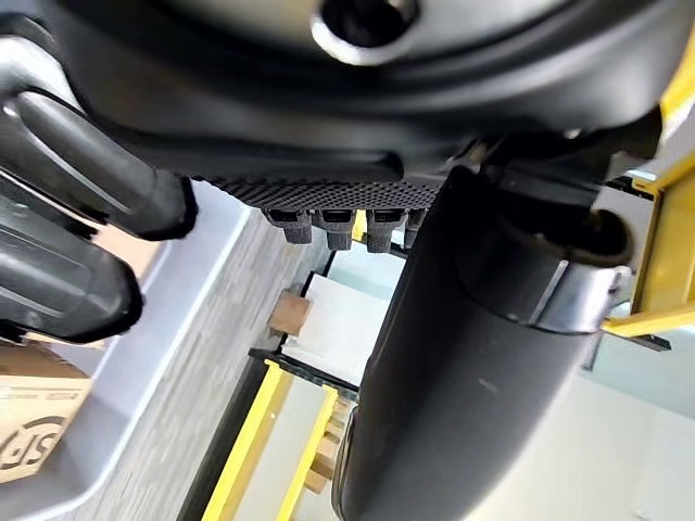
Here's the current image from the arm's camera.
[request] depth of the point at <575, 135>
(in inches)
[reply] 1.9
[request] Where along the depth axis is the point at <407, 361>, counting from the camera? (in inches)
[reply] 2.9
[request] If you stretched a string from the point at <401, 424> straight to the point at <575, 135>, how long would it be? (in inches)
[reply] 2.6
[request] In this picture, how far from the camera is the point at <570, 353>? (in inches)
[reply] 2.4
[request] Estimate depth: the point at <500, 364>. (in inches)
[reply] 2.5
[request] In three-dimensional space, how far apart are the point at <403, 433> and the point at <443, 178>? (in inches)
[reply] 2.4
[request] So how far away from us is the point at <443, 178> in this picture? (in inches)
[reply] 2.9
